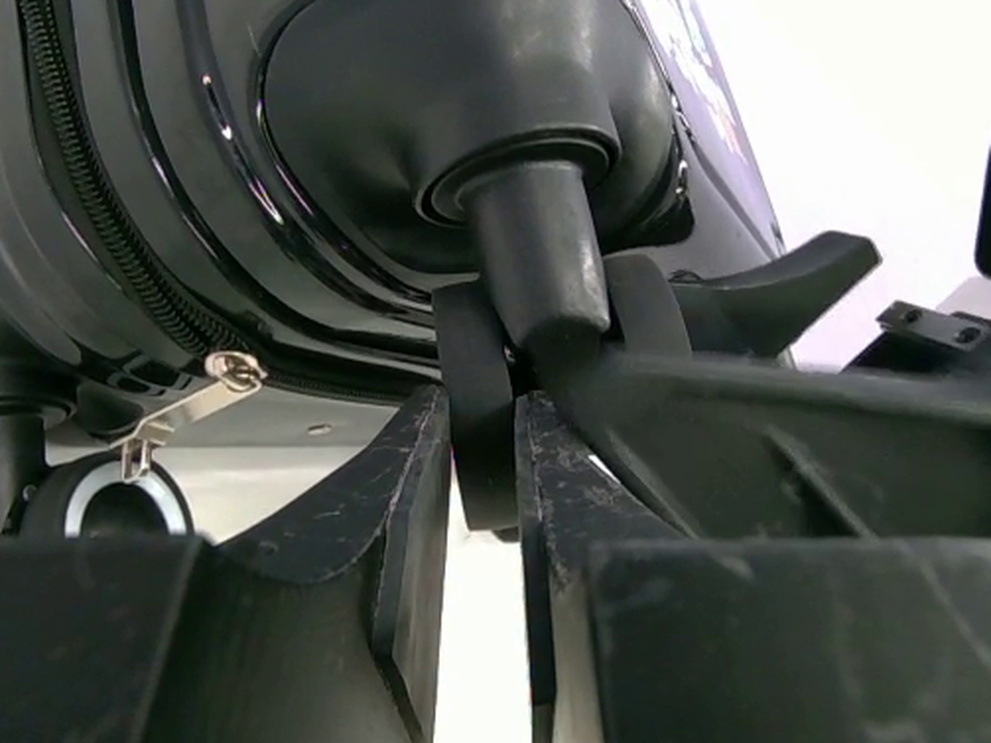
Cutting away the image from the bottom up, is the pinched wheel @ (479,422) gone before the zip @ (77,166)?
A. yes
B. no
-> A
If the picture were rotated 90 degrees clockwise, would the pinched wheel @ (479,422) appear below or above the zip @ (77,166)?
A. below
B. above
-> A
If the pinched wheel @ (479,422) is to end up where the zip @ (77,166) is now, must it go left or right in the camera view?
A. left
B. right
-> A
